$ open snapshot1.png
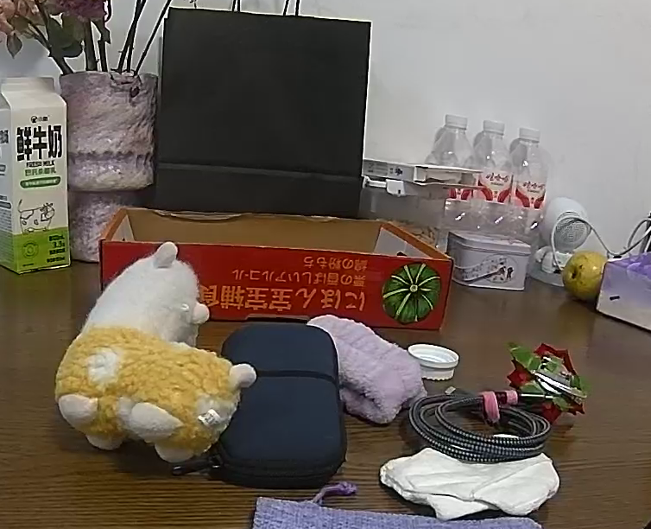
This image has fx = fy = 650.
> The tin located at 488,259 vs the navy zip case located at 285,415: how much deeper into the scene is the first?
50.8 centimetres.
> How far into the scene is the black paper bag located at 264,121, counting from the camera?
77.4 centimetres.
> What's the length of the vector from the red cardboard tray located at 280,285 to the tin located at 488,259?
37.1 centimetres.
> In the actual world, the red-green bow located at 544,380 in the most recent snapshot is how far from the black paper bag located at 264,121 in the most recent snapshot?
48.0 centimetres.
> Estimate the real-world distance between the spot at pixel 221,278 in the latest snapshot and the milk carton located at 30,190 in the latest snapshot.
28.8 centimetres.
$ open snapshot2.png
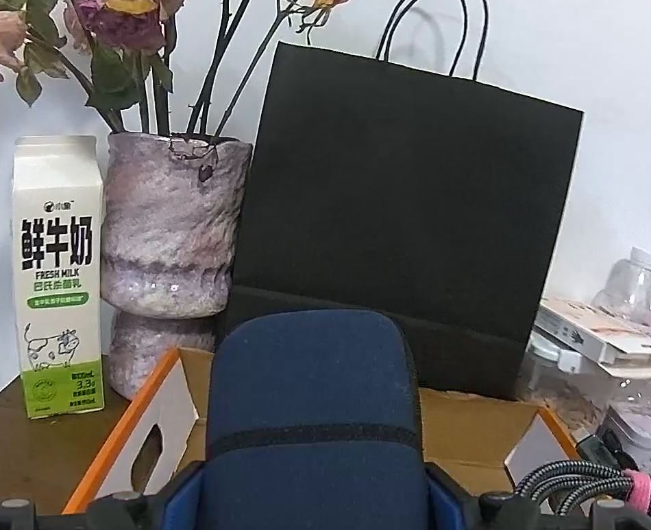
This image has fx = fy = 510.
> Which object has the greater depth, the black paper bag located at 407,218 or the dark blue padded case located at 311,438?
The black paper bag.
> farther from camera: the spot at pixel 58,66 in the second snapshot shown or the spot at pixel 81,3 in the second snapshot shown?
The spot at pixel 58,66 in the second snapshot shown.
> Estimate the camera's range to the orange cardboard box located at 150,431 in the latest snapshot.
31.7 centimetres.
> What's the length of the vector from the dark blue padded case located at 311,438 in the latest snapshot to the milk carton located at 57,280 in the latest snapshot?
30.5 centimetres.
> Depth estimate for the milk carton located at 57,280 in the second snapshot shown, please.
35.9 centimetres.
